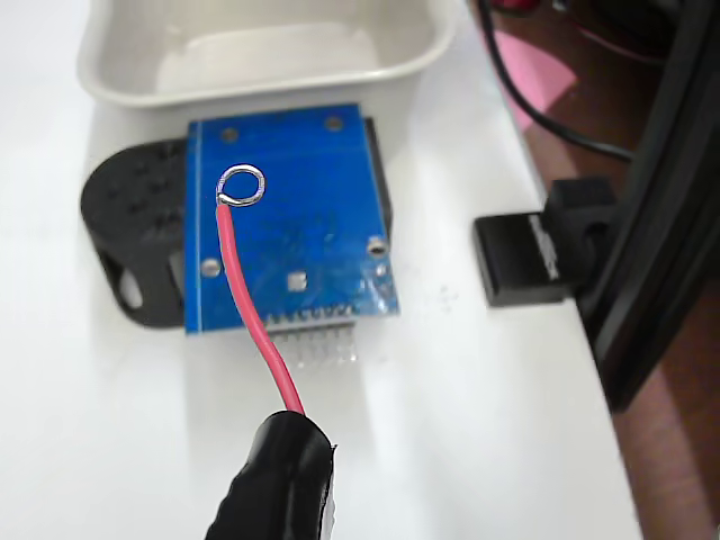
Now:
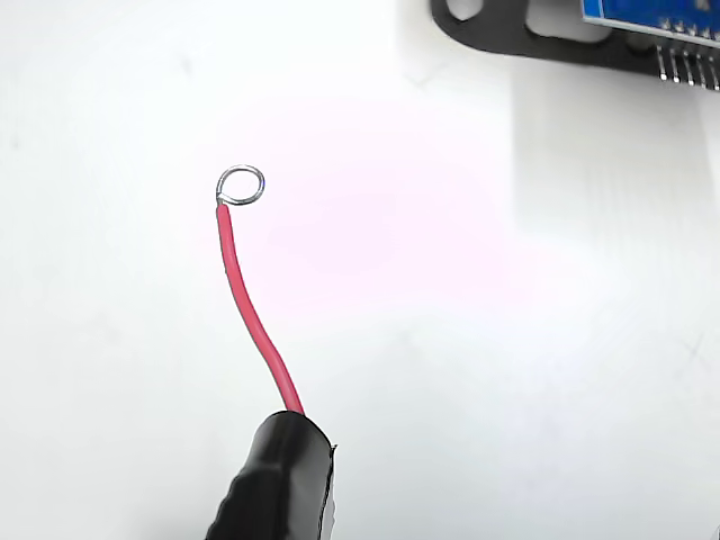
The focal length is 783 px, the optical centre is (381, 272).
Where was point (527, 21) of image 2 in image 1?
[182, 297]
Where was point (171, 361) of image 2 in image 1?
out of view
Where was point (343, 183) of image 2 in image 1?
[65, 471]
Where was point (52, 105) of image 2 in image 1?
out of view
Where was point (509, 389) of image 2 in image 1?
out of view
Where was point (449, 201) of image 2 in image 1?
[142, 474]
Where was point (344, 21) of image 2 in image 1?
[48, 318]
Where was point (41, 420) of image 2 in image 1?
out of view
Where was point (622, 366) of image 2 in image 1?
out of view
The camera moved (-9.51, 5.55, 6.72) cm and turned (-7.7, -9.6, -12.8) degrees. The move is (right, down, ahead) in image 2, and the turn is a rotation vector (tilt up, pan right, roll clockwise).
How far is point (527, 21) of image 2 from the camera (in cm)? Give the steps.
Same point in image 1: (182, 297)
Lens distortion: too large to triangulate
Depth by eye ~ 32.0 cm
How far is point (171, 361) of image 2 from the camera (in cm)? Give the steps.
Same point in image 1: out of view, so can't triangulate
Depth by eye ~ 27.1 cm
